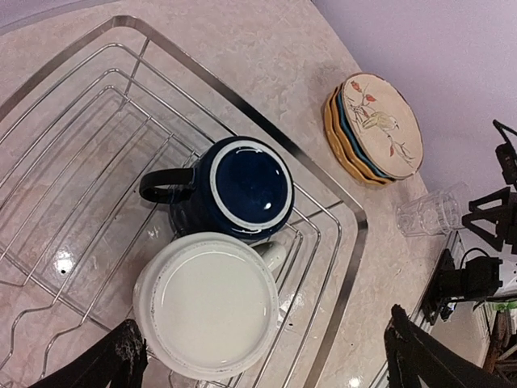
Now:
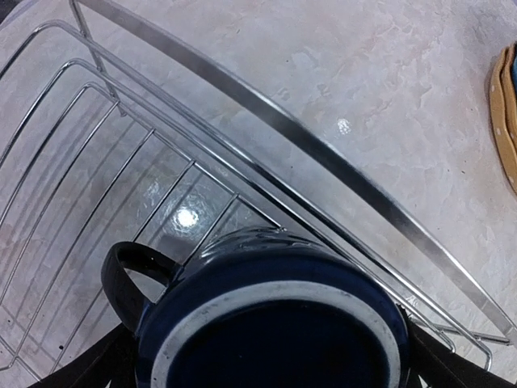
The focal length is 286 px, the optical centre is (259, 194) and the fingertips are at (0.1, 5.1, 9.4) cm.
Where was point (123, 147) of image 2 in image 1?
[120, 128]
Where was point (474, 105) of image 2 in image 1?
[313, 120]
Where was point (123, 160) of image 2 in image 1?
[121, 136]
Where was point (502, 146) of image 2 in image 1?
[332, 140]
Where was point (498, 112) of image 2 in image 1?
[328, 122]
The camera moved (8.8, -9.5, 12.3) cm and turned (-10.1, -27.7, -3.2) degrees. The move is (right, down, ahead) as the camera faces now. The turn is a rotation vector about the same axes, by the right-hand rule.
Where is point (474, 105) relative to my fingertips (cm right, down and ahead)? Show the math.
In image 1: (313, 120)
Lens distortion: too large to triangulate
Estimated depth ≈ 19.8 cm
Right of the camera ≈ 19.4 cm
Down from the camera ≈ -8.1 cm
Offset = (right, down, depth) − fingertips = (19.4, -8.1, 19.8) − (0.1, 5.1, 9.4) = (19.3, -13.2, 10.4) cm
Between the fingers? no
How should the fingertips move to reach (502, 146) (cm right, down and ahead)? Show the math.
In image 1: (332, 140)
Lens distortion: too large to triangulate
Estimated depth ≈ 18.6 cm
Right of the camera ≈ 21.6 cm
Down from the camera ≈ -4.3 cm
Offset = (right, down, depth) − fingertips = (21.6, -4.3, 18.6) − (0.1, 5.1, 9.4) = (21.5, -9.4, 9.2) cm
Between the fingers? no
